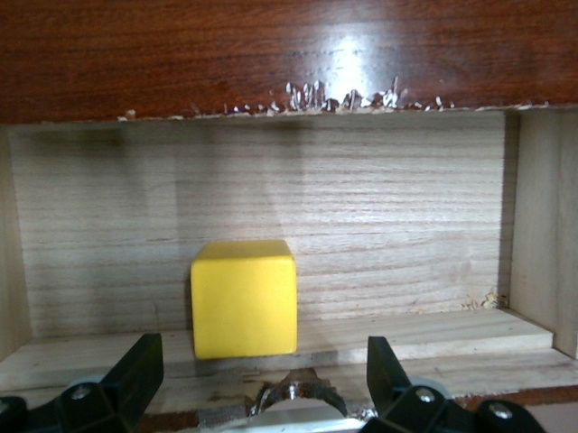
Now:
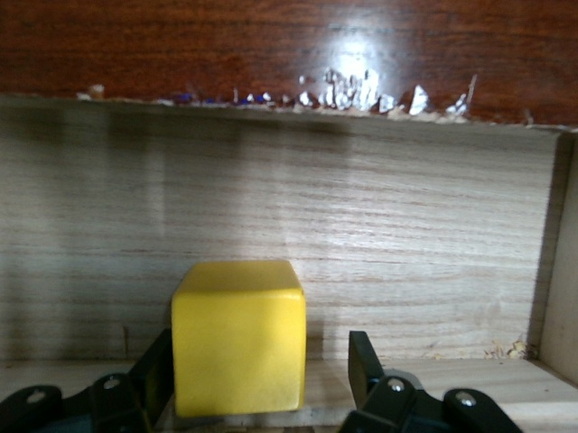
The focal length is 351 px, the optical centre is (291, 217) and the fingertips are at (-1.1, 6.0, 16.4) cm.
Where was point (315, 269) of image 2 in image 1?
[308, 243]
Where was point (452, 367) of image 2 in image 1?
[432, 318]
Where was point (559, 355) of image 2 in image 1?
[524, 301]
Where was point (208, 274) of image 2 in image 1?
[217, 250]
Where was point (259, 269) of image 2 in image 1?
[260, 245]
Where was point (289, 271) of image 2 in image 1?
[284, 245]
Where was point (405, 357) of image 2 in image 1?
[392, 314]
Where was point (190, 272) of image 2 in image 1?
[202, 250]
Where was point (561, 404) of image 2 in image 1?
[521, 337]
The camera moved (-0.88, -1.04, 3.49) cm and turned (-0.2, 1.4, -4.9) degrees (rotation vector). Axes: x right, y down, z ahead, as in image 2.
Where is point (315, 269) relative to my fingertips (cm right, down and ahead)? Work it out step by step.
Match in image 1: (308, 243)
Lens distortion: small
With the camera's turn undone = (308, 243) rotated by (0.2, -1.4, 4.9) degrees = (297, 243)
Disparity in y = 243 - 269 = -26 px
Pixels from centre = 243 - 217 = 26 px
Depth = (focal length * move down - pixels from centre * move ahead) / disparity = (351 * (-1.04) - 26 * 3.49) / (-26) = (-365.04 - 90.74) / (-26) = -455.78 / (-26) = 17.5 cm
Right of the camera = (x - centre x) * depth / focal length = (315 - 291) * 17.5 / 351 = 1.2 cm
Down from the camera = (y - centre y) * depth / focal length = (269 - 217) * 17.5 / 351 = 2.6 cm
Offset = (right, down, depth) - fingertips = (1.2, 2.6, 17.5) - (-1.1, 6.0, 16.4) = (2.3, -3.4, 1.1) cm
Would the fingertips close on that exact spot? no
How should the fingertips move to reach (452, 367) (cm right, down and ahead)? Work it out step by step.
Match in image 1: (432, 318)
Lens distortion: small
With the camera's turn undone = (432, 318) rotated by (0.2, -1.4, 4.9) degrees = (413, 327)
Disparity in y = 327 - 367 = -40 px
Pixels from centre = 327 - 217 = 110 px
Depth = (focal length * move down - pixels from centre * move ahead) / disparity = (351 * (-1.04) - 110 * 3.49) / (-40) = (-365.04 - 383.9) / (-40) = -748.94 / (-40) = 18.7 cm
Right of the camera: about 8.7 cm
Down from the camera: about 8.1 cm
Offset = (right, down, depth) - fingertips = (8.7, 8.1, 18.7) - (-1.1, 6.0, 16.4) = (9.8, 2.1, 2.3) cm
Would the fingertips close on that exact spot? no
